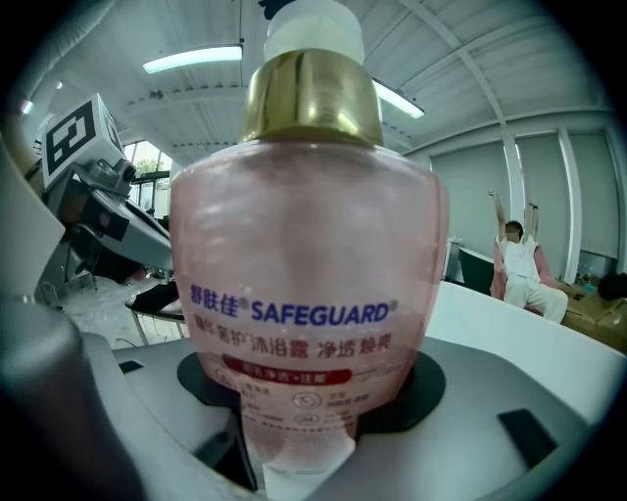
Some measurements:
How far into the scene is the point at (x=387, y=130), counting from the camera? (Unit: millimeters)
I'd say 2151 millimeters.
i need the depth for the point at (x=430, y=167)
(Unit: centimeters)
233.6 centimeters from the camera.
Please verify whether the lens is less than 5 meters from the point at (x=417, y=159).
yes
